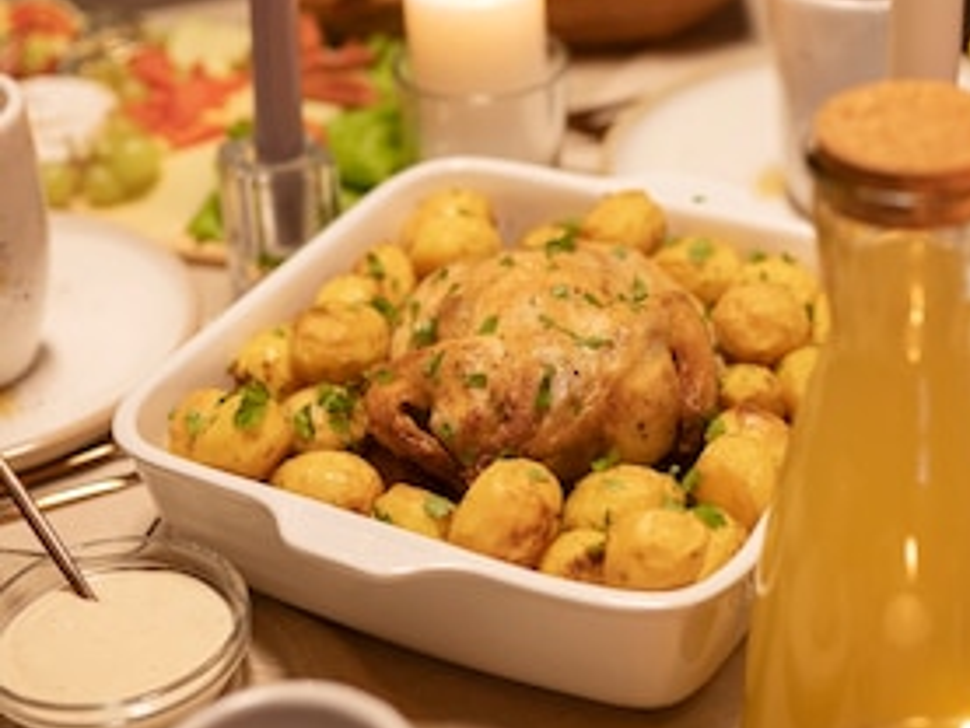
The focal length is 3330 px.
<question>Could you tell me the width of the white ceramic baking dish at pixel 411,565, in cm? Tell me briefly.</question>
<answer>Looks like 20.1 cm.</answer>
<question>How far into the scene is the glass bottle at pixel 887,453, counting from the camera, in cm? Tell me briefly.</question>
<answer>98.5 cm from the camera.</answer>
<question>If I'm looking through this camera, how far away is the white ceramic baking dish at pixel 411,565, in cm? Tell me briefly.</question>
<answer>Looks like 107.8 cm.</answer>
